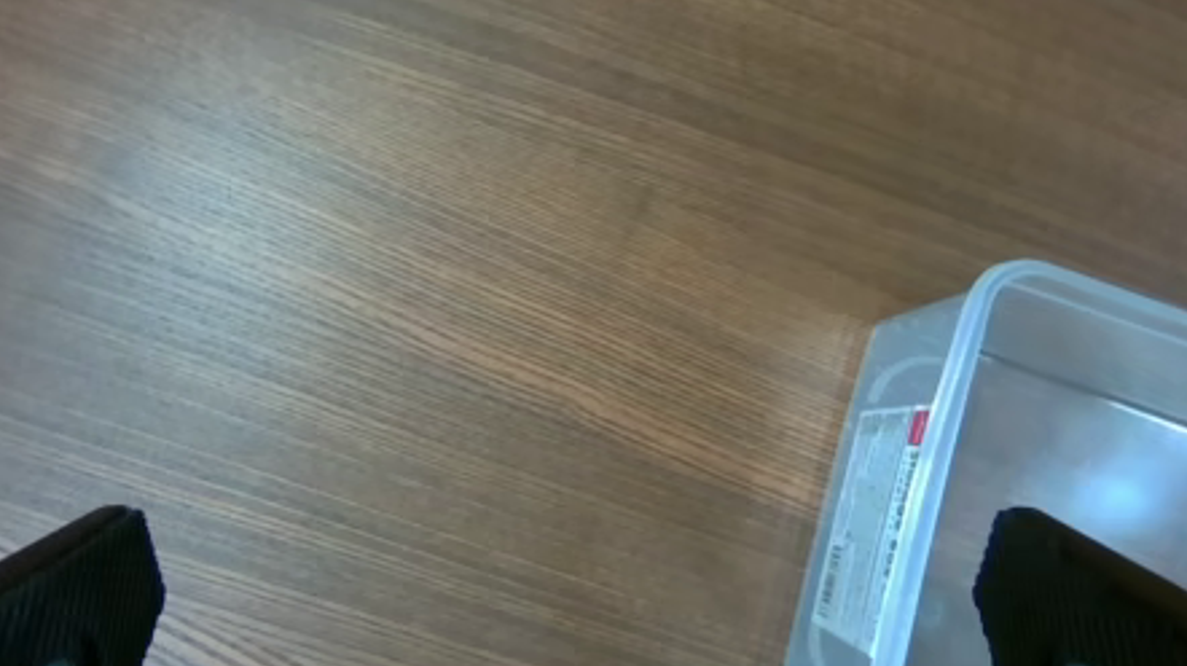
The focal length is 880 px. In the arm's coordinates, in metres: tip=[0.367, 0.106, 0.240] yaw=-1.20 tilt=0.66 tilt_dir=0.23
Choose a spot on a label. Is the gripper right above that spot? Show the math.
Label: at (887, 428)
Where the gripper would land: (502, 452)
Offset right in the image ~ 0.140 m
Offset up in the image ~ 0.011 m
Image right, in the arm's axes = (cos(yaw), sin(yaw)) = (cos(-1.20), sin(-1.20)) = (0.362, -0.932)
Image up, in the arm's axes = (-sin(yaw), cos(yaw)) = (0.932, 0.362)
Move = offset right * image right + offset up * image up = 0.140 * (0.362, -0.932) + 0.011 * (0.932, 0.362) = (0.061, -0.126) m
Goal = tip + move = (0.367, 0.106) + (0.061, -0.126) = (0.428, -0.020) m
Length of the move = sqrt(0.061**2 + (-0.126)**2) = 0.140 m
Lined up (within 0.02 m)? 0.140 >= 0.02, so no
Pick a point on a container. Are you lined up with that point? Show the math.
Container: at (1062, 398)
Where the gripper would land: (502, 452)
Offset right in the image ~ 0.242 m
Offset up in the image ~ 0.023 m
Image right, in the arm's axes = (cos(yaw), sin(yaw)) = (cos(-1.20), sin(-1.20)) = (0.362, -0.932)
Image up, in the arm's axes = (-sin(yaw), cos(yaw)) = (0.932, 0.362)
Move = offset right * image right + offset up * image up = 0.242 * (0.362, -0.932) + 0.023 * (0.932, 0.362) = (0.109, -0.217) m
Goal = tip + move = (0.367, 0.106) + (0.109, -0.217) = (0.476, -0.111) m
Length of the move = sqrt(0.109**2 + (-0.217)**2) = 0.243 m
Lined up (within 0.02 m)? 0.243 >= 0.02, so no
